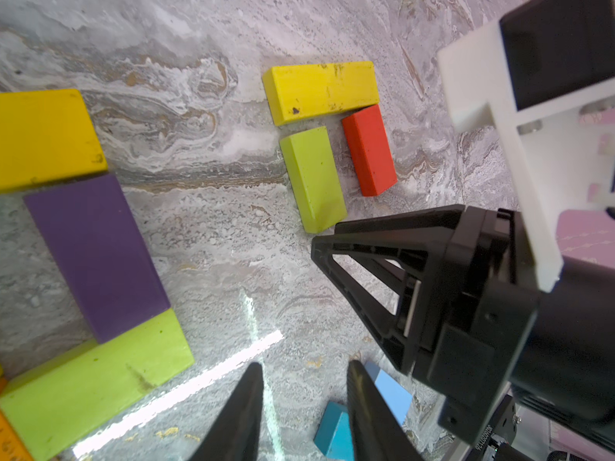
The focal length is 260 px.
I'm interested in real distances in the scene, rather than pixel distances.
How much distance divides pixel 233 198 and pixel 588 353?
6.35 inches

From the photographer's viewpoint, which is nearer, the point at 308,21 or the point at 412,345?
the point at 412,345

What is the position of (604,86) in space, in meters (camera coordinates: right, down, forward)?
(0.087, -0.040, 0.076)

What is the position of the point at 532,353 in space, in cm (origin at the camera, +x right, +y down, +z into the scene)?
(8.2, 4.2, 9.6)

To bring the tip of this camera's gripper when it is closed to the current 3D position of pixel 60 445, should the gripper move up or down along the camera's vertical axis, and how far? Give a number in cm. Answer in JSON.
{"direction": "down", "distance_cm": 2.9}

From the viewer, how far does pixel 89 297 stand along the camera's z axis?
10.3 cm

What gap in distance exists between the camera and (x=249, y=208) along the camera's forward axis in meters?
0.157

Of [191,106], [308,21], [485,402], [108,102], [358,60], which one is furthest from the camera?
[358,60]

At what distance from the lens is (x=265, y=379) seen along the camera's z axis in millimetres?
168

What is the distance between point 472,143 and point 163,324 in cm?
36.4

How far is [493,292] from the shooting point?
80 mm

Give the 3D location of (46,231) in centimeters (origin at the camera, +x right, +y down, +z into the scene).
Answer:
(-9.7, 0.0, 9.5)

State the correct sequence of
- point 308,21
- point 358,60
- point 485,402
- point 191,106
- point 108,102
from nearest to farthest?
point 485,402
point 108,102
point 191,106
point 308,21
point 358,60

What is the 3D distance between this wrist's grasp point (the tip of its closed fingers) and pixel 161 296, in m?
0.073

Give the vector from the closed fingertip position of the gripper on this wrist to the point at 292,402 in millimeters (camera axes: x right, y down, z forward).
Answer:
(-10, 63, 85)

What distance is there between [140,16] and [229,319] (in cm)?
15.1

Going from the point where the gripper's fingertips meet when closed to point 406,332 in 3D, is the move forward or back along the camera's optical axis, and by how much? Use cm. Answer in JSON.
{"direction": "forward", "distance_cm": 2.2}

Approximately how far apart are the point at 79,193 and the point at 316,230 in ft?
0.388

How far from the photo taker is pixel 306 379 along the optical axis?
0.187 meters

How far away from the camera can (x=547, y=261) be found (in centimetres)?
8.9

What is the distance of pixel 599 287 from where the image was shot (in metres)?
0.095

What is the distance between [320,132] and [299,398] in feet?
0.564

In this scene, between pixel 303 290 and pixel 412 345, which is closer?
pixel 412 345

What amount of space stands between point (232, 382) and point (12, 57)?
17.2 centimetres

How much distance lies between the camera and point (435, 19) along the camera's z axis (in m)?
0.262

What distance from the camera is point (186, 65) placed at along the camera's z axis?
0.434 feet

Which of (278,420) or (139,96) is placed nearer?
(139,96)
